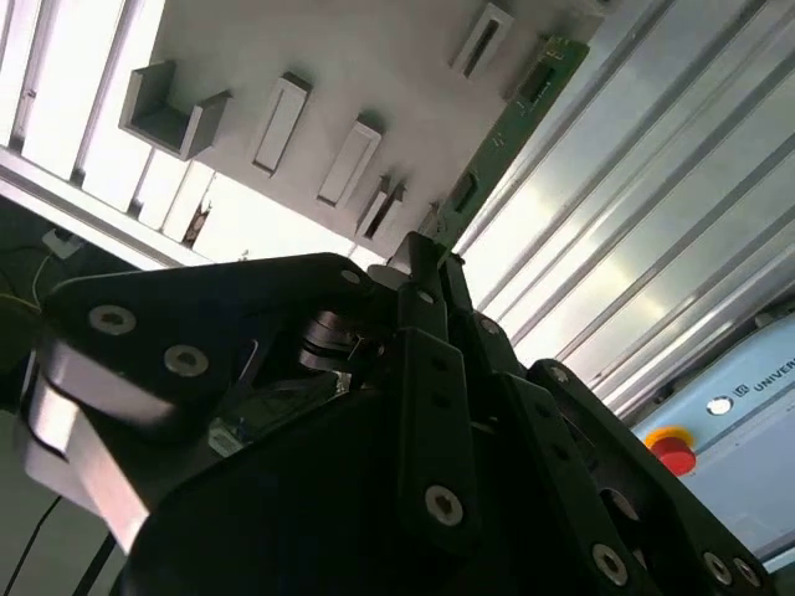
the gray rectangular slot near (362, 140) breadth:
1.8 centimeters
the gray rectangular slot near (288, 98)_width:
1.8 centimeters
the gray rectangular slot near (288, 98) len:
5.6 centimeters
